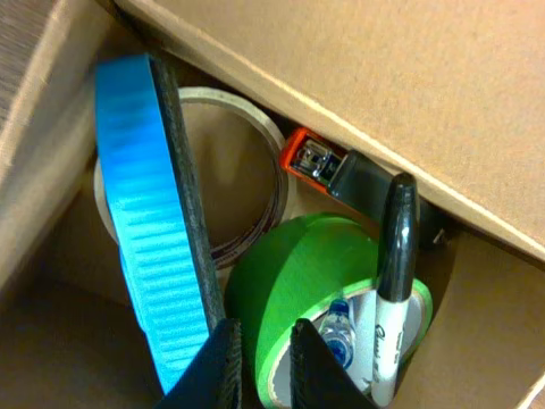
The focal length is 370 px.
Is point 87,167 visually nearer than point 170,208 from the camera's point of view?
No

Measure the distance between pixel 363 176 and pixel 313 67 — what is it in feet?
0.180

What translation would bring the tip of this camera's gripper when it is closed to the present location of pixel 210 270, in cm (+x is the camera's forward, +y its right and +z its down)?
(3.8, -2.1, -1.0)

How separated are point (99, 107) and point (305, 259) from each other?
0.094 metres

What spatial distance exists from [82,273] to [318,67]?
165mm

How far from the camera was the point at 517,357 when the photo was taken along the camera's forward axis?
14.3 centimetres

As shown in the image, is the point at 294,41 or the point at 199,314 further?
the point at 199,314

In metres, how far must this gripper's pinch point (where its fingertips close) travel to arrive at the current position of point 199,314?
0.037

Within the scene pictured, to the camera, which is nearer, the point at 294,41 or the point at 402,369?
the point at 294,41

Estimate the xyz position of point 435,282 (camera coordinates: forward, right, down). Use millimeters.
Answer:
(191, 85, 40)

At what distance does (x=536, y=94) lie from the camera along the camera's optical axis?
0.406 feet

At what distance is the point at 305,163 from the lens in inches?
5.91

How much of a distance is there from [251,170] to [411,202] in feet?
0.313

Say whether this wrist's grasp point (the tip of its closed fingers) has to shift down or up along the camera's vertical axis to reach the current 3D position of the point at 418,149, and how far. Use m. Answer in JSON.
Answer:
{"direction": "up", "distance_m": 0.049}

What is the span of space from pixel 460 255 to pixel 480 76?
0.101m

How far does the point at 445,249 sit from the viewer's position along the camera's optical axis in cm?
19.4

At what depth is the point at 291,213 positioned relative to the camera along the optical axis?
0.180 metres

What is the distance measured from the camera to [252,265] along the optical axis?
0.166 m

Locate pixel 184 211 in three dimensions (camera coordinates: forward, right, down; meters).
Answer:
(0.112, -0.027, 0.002)

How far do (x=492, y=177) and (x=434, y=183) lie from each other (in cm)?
2.2

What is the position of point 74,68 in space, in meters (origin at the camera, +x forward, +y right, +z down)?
(0.090, -0.049, -0.034)

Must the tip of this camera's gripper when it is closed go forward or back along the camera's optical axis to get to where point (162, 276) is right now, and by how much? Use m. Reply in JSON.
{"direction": "forward", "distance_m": 0.022}

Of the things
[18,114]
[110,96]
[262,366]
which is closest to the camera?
[18,114]

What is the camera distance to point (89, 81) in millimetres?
107

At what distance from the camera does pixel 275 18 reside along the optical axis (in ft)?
0.286

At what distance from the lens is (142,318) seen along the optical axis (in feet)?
0.402

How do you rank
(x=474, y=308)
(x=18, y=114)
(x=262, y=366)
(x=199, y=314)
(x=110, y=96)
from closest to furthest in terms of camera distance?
(x=18, y=114), (x=110, y=96), (x=199, y=314), (x=262, y=366), (x=474, y=308)
